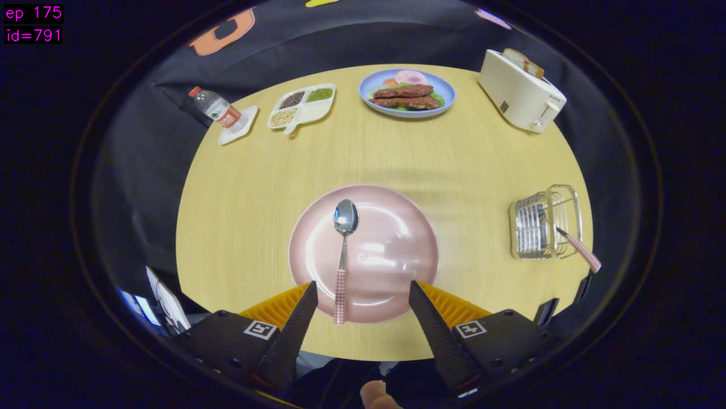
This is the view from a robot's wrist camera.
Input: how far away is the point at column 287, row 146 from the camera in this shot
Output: Roughly 32.6 centimeters
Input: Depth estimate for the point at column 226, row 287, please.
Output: Roughly 26.5 centimeters
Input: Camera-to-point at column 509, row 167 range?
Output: Roughly 25.4 centimeters
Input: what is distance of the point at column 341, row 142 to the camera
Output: Roughly 30.9 centimeters
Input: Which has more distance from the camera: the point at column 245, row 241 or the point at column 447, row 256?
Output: The point at column 245, row 241
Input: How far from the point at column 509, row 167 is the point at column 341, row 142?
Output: Roughly 31.8 centimeters
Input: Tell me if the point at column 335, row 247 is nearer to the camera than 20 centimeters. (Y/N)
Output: N
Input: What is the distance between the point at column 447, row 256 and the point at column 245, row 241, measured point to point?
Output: Roughly 34.9 centimeters
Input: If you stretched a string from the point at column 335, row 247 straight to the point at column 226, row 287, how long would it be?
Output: Roughly 29.2 centimeters
